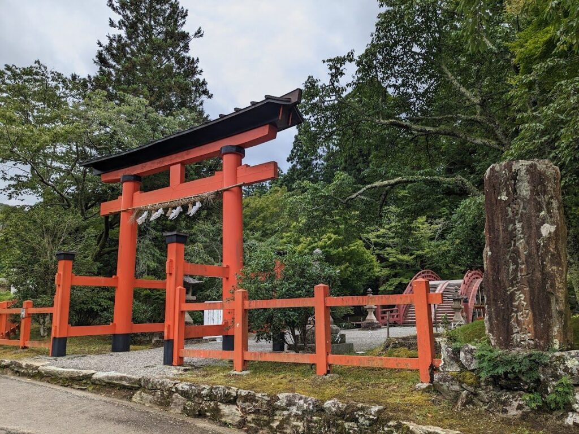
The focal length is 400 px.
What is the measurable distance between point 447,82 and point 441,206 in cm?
408

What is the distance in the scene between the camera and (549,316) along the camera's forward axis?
367cm

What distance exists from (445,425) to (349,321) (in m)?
18.3

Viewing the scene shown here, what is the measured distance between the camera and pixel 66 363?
754cm

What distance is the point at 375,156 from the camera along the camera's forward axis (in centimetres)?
1337

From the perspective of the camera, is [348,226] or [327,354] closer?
[327,354]

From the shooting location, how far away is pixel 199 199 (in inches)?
354

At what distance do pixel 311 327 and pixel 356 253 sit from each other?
1208cm

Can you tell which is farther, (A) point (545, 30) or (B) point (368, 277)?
(B) point (368, 277)

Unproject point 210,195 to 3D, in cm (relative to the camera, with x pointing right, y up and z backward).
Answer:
(-172, 47, -877)

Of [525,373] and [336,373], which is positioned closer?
[525,373]

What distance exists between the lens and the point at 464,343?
4043 millimetres

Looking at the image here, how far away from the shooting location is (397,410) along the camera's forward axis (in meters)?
3.64

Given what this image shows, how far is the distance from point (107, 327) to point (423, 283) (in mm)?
7868

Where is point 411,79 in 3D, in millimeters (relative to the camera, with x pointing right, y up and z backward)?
(3758, 4218, -12320)

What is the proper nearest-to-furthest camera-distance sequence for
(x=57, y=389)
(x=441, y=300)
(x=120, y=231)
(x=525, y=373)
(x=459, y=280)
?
(x=525, y=373) → (x=441, y=300) → (x=57, y=389) → (x=120, y=231) → (x=459, y=280)

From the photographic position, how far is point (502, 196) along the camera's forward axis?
4133 millimetres

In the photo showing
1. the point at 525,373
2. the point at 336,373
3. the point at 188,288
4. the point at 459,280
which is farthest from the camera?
the point at 459,280

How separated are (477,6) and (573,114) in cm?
214

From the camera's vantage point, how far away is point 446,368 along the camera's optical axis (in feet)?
13.1

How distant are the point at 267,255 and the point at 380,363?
308cm

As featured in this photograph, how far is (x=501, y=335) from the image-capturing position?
3.90 m

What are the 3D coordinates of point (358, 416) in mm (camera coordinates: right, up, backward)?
(630, -1829, -3678)
